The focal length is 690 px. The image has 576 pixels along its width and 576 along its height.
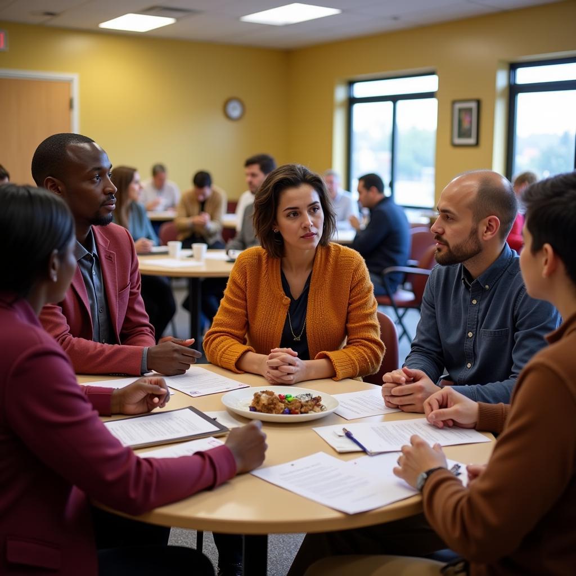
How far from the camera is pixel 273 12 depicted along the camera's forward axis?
8.04m

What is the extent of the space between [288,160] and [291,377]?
377 inches

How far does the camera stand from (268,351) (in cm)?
241

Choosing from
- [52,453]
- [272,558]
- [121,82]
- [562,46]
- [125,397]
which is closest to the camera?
[52,453]

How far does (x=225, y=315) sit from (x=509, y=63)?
22.2 ft

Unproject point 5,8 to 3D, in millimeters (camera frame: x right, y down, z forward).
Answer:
(-3221, -3182, 7820)

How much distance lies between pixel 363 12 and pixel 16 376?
7556 mm

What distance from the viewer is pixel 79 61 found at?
931 cm

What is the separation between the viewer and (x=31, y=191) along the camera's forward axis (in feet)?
4.01

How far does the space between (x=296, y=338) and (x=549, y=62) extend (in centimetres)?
649

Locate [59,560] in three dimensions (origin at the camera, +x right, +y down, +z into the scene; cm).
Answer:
(-41, 49, 123)

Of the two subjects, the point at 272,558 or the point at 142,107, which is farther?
the point at 142,107

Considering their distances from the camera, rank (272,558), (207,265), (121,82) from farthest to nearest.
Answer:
(121,82), (207,265), (272,558)

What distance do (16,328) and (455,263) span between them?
139cm

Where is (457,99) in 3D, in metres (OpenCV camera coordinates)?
(2.06, -2.29, 8.34)

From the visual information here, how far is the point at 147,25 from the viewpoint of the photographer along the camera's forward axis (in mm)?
8898

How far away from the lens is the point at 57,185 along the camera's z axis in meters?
2.23

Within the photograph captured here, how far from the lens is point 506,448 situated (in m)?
1.12

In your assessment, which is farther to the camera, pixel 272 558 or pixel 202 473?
pixel 272 558

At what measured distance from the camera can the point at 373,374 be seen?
8.36 ft

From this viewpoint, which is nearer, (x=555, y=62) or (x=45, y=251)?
(x=45, y=251)

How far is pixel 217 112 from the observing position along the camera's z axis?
1055cm

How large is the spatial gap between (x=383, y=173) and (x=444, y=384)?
7.94 m
